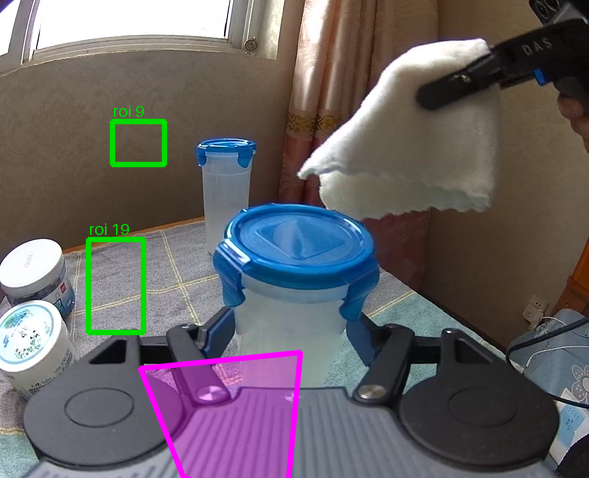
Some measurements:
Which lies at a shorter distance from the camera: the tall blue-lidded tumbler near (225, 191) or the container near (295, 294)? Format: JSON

{"answer": "container"}

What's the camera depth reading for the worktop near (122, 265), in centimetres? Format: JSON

{"answer_cm": 34.9}

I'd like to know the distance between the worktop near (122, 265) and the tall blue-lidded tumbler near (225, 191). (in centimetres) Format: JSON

{"answer_cm": 19.1}

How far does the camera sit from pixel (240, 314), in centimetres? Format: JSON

{"answer_cm": 12.2}

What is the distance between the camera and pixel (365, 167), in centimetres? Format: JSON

{"answer_cm": 18.7}

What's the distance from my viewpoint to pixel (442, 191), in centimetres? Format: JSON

{"answer_cm": 18.1}

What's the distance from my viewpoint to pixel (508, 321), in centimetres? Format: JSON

{"answer_cm": 85.6}

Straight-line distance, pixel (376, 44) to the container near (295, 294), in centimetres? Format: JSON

{"answer_cm": 81.8}

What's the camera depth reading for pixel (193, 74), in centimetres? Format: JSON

{"answer_cm": 53.8}

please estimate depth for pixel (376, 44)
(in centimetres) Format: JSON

{"answer_cm": 60.1}

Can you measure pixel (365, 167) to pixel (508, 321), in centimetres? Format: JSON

{"answer_cm": 114.8}

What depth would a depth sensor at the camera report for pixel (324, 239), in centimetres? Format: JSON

{"answer_cm": 13.0}

